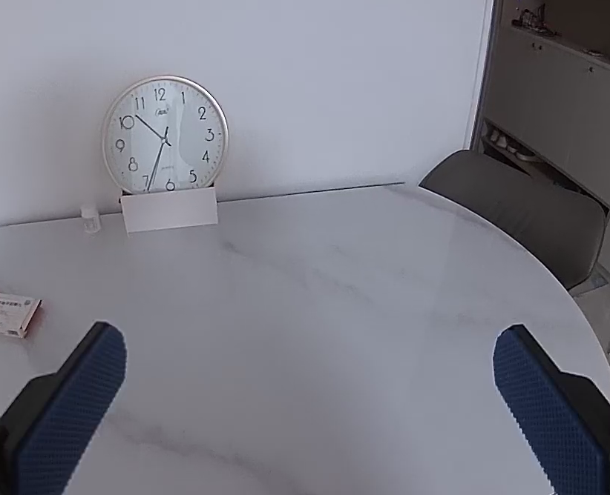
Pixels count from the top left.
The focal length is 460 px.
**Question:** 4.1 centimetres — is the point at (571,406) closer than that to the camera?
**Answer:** Nope.

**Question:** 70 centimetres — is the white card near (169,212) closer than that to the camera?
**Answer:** Nope.

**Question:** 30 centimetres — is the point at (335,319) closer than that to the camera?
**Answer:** Nope.

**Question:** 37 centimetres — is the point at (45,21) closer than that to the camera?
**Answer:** Nope.

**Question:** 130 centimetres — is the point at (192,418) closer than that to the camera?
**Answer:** Yep.

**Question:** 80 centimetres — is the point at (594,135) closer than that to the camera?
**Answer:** Nope.

